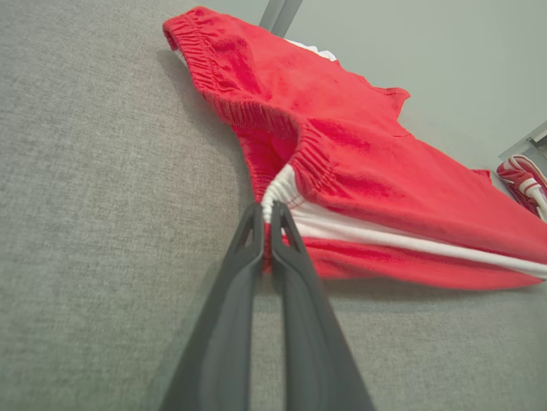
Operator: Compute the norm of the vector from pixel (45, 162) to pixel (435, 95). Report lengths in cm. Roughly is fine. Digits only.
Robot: 95
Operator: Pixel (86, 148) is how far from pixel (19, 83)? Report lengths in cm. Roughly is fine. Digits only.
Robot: 5
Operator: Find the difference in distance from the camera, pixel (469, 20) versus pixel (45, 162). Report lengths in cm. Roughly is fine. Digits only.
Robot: 54
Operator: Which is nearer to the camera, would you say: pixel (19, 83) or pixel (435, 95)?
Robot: pixel (19, 83)
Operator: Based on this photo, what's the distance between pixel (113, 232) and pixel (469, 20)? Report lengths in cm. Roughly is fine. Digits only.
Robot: 88
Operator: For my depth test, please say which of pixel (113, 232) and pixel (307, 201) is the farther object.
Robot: pixel (307, 201)
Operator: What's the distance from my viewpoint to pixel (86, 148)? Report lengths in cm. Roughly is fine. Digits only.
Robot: 12
